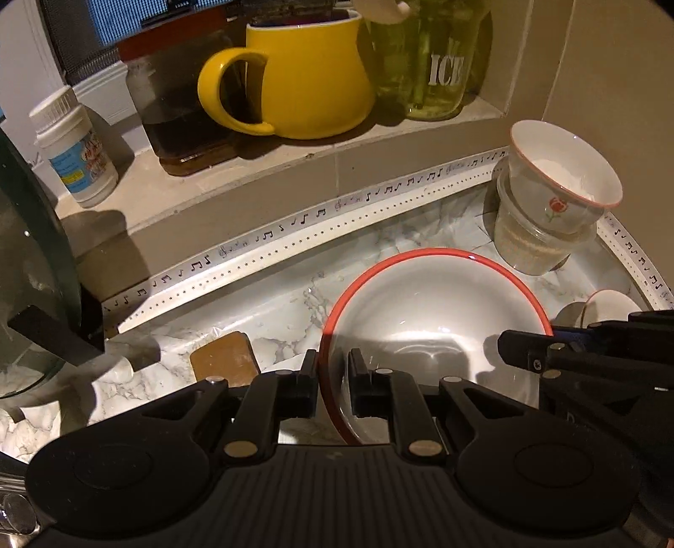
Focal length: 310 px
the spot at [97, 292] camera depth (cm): 18.8
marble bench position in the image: [270, 312]
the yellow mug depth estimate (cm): 15.8
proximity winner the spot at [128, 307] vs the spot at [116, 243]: spot at [116, 243]
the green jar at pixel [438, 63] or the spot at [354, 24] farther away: green jar at pixel [438, 63]
